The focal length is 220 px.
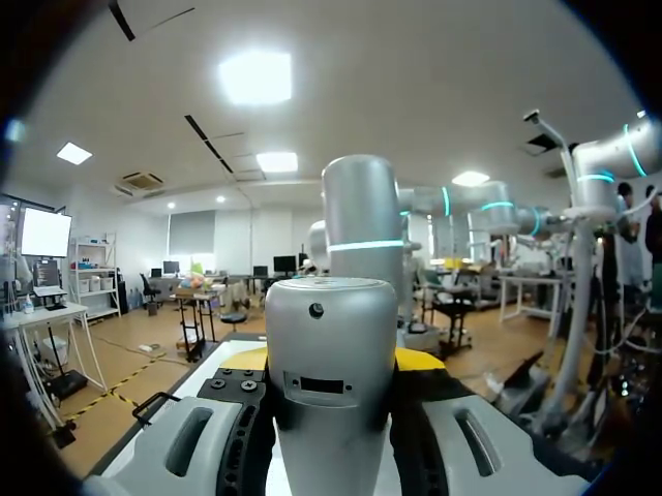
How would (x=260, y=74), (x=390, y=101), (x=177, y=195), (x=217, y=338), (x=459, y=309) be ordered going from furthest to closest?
(x=177, y=195) > (x=217, y=338) > (x=459, y=309) > (x=390, y=101) > (x=260, y=74)

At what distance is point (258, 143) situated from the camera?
8.261 feet

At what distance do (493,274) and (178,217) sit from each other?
24.144 ft

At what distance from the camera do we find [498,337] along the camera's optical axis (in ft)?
6.84

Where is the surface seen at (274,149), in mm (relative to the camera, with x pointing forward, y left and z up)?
(2759, 871, 1508)

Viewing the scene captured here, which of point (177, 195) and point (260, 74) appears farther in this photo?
point (177, 195)

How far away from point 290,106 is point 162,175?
2680 mm

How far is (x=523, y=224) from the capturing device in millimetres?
579

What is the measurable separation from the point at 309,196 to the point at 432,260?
10.459ft

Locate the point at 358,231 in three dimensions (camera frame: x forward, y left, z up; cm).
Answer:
(23.9, -2.4, 2.6)

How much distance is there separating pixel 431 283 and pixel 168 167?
4.23 m

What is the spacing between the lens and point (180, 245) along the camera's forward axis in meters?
4.51

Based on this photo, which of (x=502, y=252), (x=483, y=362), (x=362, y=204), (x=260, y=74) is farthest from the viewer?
(x=502, y=252)

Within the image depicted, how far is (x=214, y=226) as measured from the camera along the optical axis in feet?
15.51

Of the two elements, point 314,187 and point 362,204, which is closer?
point 362,204

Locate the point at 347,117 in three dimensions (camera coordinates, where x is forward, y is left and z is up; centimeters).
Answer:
(212.4, -12.3, 156.8)

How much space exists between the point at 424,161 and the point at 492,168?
1.44 metres

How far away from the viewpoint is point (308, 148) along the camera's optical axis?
2838 mm

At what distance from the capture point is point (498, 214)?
57.6 centimetres

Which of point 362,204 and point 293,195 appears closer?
point 362,204

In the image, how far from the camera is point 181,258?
451.0 cm

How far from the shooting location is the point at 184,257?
14.848 feet

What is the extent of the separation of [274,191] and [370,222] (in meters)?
4.46
